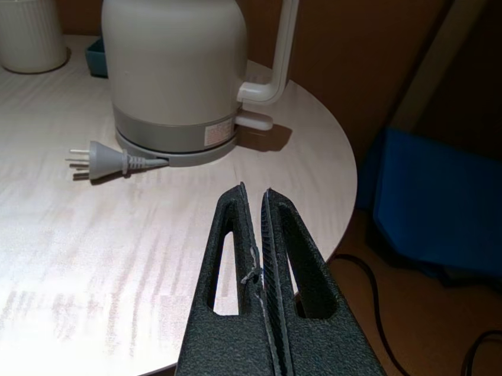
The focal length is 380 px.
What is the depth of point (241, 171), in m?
0.395
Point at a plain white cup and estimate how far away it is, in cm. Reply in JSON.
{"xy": [21, 24], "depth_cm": 48.4}
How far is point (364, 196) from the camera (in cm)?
76.0
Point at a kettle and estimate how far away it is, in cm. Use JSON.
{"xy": [176, 40], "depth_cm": 30.8}
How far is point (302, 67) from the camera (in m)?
0.712
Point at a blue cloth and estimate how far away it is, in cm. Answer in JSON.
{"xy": [444, 195], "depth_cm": 68.0}
